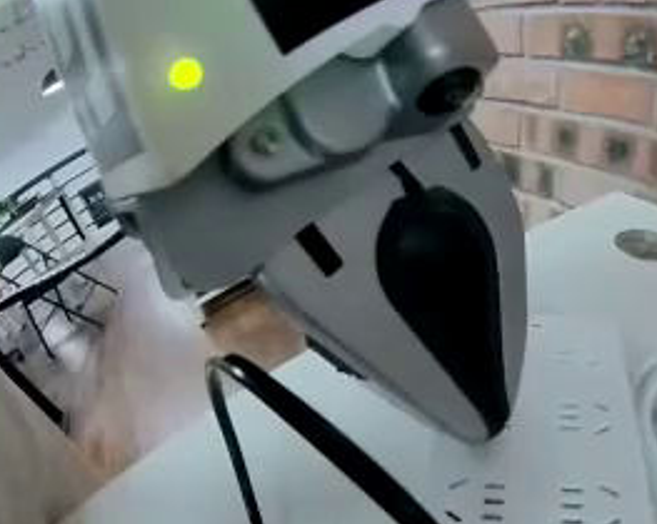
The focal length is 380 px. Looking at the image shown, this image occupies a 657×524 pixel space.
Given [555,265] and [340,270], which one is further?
[555,265]

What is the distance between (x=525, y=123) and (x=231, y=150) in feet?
1.602

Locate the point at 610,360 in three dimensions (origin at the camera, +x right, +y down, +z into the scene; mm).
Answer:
(132, 41, 141)

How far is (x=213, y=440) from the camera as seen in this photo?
0.753 feet

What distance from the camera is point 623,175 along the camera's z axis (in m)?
0.347

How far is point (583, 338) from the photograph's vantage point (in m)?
0.161

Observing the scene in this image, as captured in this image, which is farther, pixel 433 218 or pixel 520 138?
pixel 520 138

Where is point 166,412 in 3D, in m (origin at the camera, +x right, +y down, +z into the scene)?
(-0.693, 0.561, 1.525)

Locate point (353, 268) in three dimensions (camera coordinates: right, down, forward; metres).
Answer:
(0.006, 0.002, 0.105)

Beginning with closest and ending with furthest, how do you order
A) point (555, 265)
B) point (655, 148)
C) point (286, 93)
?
point (286, 93) < point (555, 265) < point (655, 148)

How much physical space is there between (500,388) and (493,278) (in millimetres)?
41

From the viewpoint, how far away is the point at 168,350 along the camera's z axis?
1.903 meters

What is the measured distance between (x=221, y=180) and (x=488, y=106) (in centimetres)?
53.1

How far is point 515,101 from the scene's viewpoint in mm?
467

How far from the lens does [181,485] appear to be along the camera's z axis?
0.208 meters

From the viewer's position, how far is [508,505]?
103mm

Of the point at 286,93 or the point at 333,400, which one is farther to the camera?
the point at 333,400

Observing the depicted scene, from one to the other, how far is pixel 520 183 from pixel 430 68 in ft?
1.621

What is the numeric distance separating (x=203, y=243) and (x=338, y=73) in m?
0.048

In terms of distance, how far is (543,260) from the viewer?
277 mm

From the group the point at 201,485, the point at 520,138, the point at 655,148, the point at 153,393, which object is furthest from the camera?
the point at 153,393

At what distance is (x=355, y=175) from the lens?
0.105 metres

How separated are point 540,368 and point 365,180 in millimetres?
122
